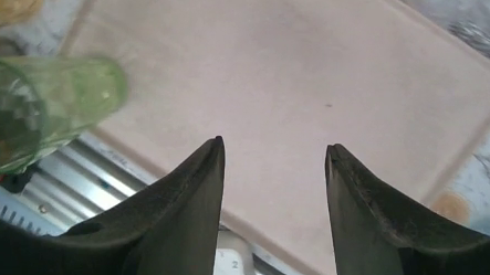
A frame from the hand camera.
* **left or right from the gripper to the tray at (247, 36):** Left
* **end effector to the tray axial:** 22.3cm
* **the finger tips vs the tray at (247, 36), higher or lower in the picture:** Lower
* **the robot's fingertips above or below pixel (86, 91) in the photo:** Below
